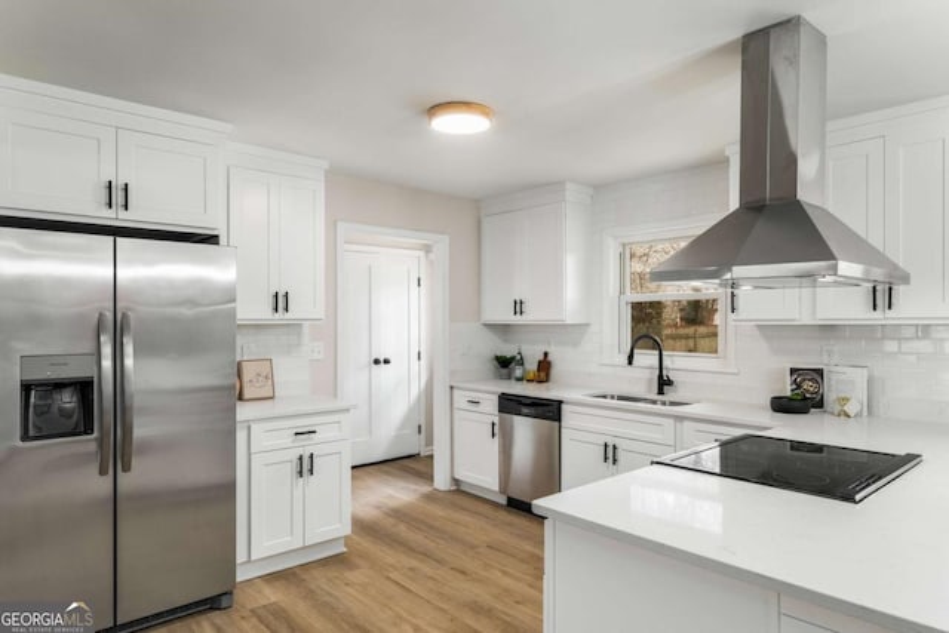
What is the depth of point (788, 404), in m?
3.127
